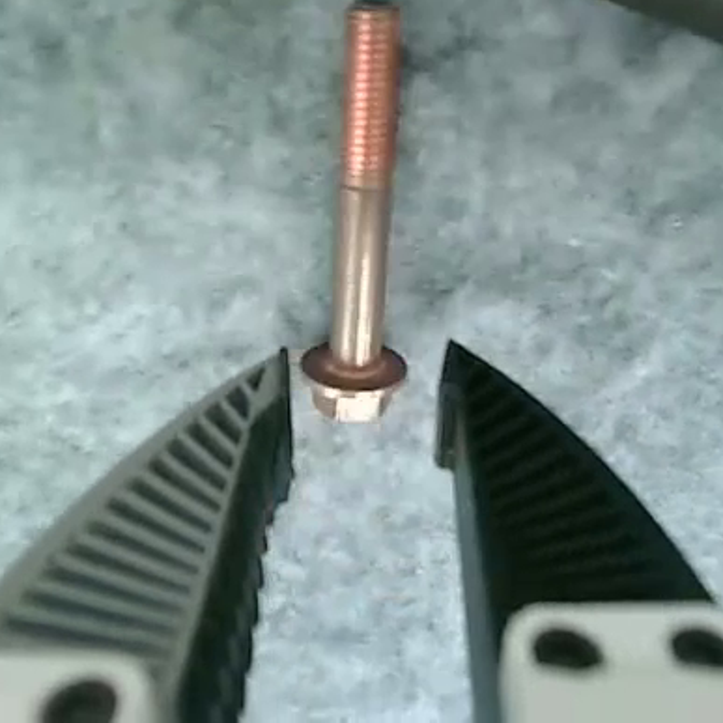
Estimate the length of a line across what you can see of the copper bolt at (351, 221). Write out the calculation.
Real size ≈ 7.5 cm
Endpoints: (349, 10), (353, 421)
Size in pixels = √((353 − 349)² + (421 − 10)²) = 411 px
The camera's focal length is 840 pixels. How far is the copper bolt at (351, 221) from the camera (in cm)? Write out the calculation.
Distance from the camera = focal length × real size / size in pixels = 840 × 7.5 / 411 = 15.3 cm
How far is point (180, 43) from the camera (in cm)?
14.0
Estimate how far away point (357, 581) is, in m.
0.199
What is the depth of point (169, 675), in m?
0.075
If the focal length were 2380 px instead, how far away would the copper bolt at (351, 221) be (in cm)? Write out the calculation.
Distance from the camera = focal length × real size / size in pixels = 2380 × 7.5 / 411 = 43.4 cm
